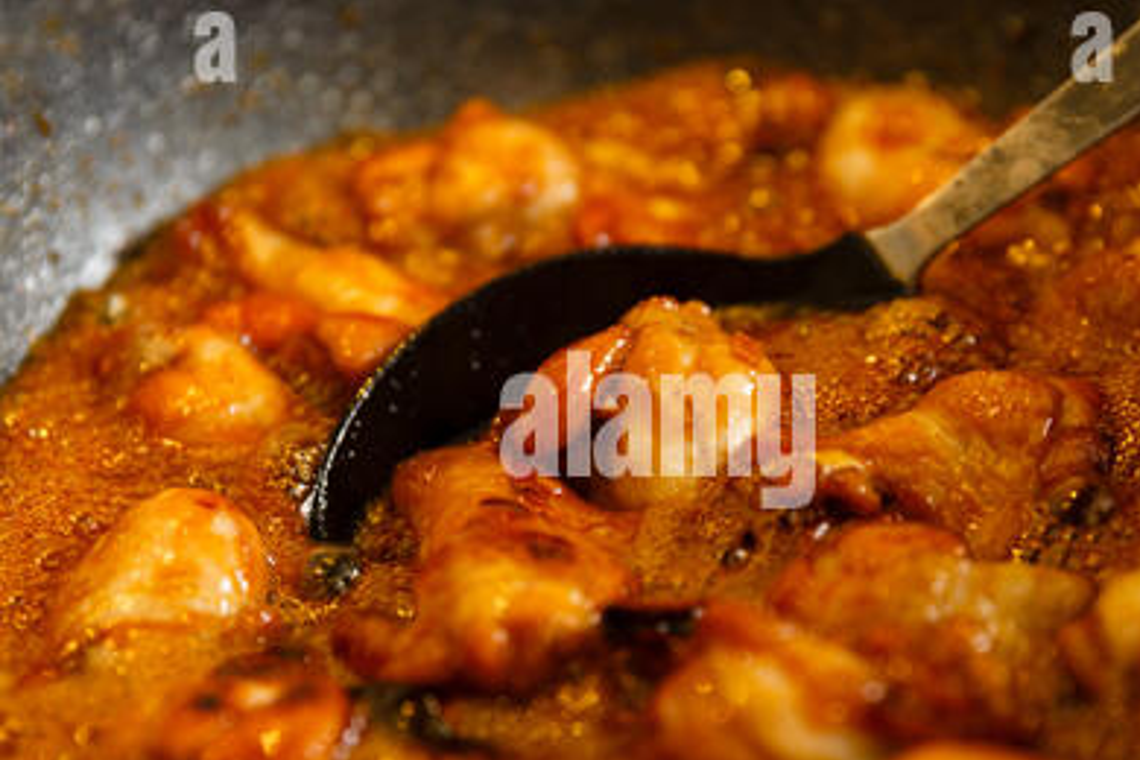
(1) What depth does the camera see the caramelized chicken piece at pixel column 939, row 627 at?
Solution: approx. 45.5 cm
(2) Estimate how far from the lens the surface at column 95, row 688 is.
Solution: approx. 48.4 cm
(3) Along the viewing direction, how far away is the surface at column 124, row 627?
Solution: approx. 48.8 cm
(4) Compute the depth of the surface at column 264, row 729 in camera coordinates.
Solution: approx. 46.1 cm
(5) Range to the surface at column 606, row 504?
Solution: approx. 52.5 cm
